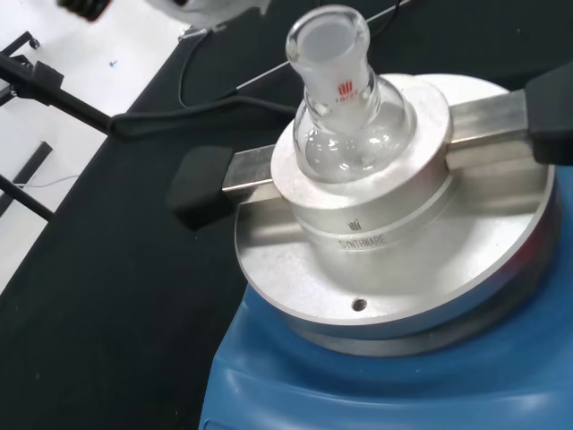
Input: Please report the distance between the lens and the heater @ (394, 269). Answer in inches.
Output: 9.0 inches or so.
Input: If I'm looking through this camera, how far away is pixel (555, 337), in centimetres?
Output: I'd say 21.3 centimetres.
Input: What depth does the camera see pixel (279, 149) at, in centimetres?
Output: Close to 25.1 centimetres.
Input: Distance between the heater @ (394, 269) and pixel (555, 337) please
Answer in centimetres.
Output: My estimate is 6.6 centimetres.
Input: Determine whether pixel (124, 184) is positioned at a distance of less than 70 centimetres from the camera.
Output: Yes
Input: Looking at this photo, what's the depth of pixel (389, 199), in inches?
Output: Maybe 8.4 inches.
